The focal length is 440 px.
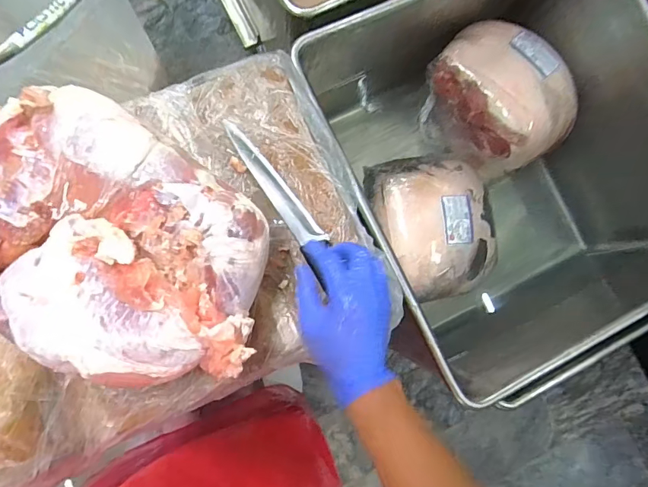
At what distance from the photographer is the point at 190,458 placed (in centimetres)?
50.5

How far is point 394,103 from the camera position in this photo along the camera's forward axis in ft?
3.600

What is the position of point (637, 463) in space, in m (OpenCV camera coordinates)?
(0.956, 0.668, 1.345)

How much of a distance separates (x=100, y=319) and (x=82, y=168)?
14.5 cm

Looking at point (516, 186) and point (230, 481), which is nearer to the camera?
point (230, 481)

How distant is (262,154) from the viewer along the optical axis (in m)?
0.604

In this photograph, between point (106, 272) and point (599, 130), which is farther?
point (599, 130)

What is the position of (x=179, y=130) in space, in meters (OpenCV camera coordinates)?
(-0.193, -0.152, 0.592)

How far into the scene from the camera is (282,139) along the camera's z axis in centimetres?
60.9

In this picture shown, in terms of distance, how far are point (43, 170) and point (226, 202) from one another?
0.172m

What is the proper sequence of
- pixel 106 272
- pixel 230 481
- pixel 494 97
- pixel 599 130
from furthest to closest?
pixel 599 130 → pixel 494 97 → pixel 230 481 → pixel 106 272

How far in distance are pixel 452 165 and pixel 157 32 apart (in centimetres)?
100.3

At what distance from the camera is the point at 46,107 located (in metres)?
0.438

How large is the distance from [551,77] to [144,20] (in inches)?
45.91

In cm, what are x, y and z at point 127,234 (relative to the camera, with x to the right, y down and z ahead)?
(-19.0, -0.8, 42.6)

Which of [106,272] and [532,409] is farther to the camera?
[532,409]

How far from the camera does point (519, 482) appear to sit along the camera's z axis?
1.324m

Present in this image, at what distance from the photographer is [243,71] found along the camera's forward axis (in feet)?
1.993

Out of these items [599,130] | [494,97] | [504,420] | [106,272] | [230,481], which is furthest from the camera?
[504,420]

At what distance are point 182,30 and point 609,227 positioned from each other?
1.316 metres

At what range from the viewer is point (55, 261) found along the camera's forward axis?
1.329 feet

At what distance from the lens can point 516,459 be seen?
4.373ft

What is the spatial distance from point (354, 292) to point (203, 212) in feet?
0.549
